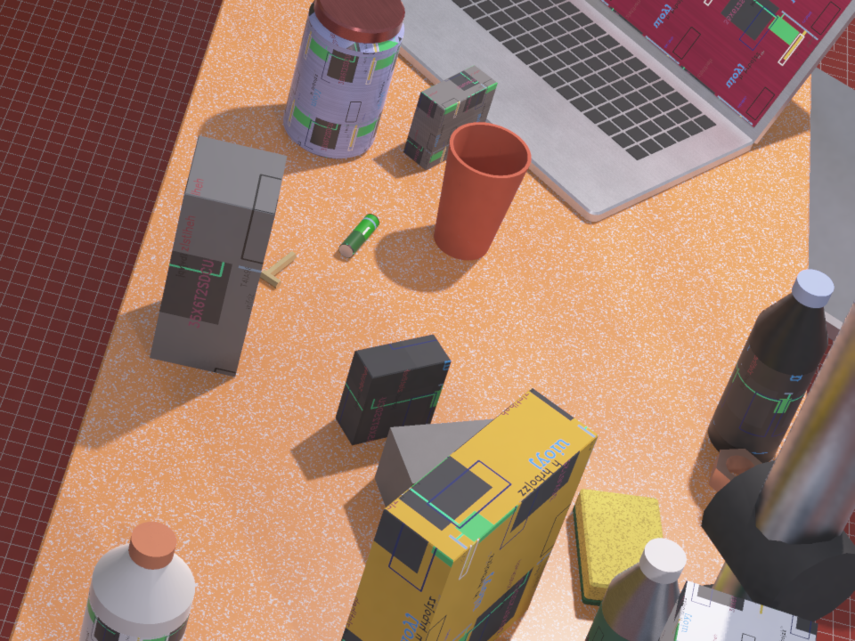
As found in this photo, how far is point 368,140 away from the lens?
2109 mm

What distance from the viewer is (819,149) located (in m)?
2.951

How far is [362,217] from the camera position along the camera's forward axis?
2.064 m

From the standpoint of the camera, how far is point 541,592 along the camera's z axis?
5.921 feet

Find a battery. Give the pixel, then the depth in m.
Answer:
(359, 235), 2.025 m

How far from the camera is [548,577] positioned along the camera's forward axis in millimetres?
1817

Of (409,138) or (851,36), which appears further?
(851,36)

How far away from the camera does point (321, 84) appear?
2052mm

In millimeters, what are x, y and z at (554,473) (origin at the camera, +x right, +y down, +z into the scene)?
(86, 104, 1620)

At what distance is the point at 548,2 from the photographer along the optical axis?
2.334 meters

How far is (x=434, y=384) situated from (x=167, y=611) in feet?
1.202

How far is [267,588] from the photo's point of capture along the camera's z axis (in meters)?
1.747

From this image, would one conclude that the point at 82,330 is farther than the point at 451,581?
Yes

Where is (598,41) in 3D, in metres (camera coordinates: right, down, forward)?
(0.165, -0.270, 2.308)

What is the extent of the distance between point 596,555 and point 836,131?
1.305 meters

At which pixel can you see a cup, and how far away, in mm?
(478, 187), 1986 mm

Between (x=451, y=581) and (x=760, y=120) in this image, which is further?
(x=760, y=120)

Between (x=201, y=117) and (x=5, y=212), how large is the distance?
116.3cm

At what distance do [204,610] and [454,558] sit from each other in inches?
10.09
